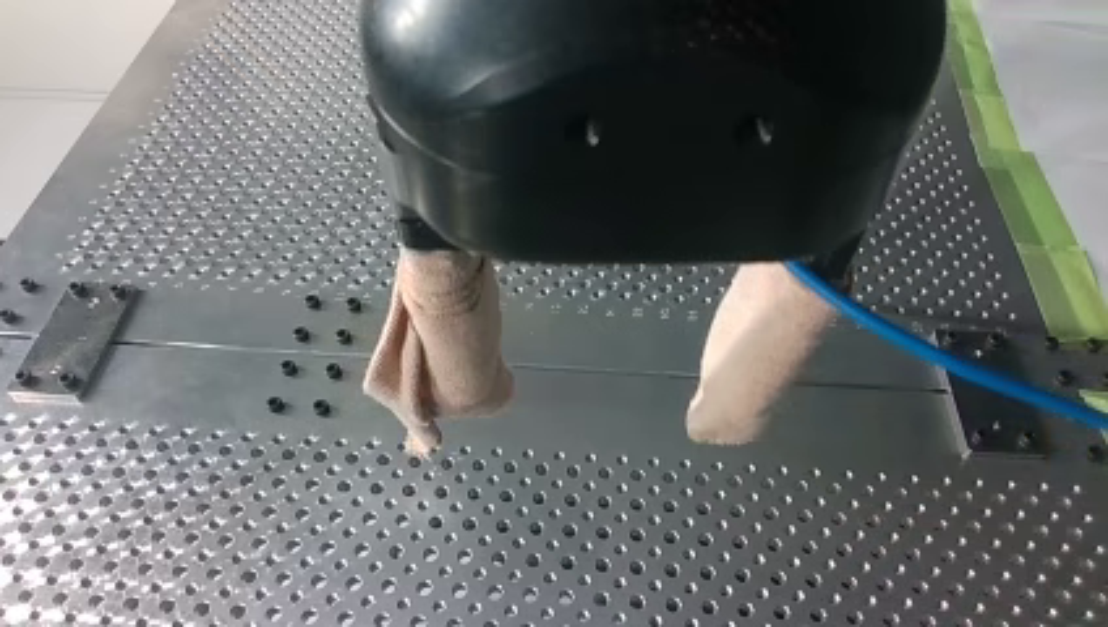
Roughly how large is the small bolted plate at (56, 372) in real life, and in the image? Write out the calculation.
Physical size ≈ 9.8 cm
Edge pixels: (38, 402), (109, 286)
Size in the image = √((109 - 38)² + (402 - 286)²) = 136 px
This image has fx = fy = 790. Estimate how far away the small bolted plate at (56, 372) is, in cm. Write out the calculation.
Distance = focal length · physical size / size in the image = 790 · 9.8 / 136 = 56.9 cm
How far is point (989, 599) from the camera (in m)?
0.445
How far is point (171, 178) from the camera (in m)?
0.665
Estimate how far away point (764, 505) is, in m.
0.481
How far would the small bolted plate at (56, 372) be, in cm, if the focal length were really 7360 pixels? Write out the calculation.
Distance = focal length · physical size / size in the image = 7360 · 9.8 / 136 = 530.4 cm
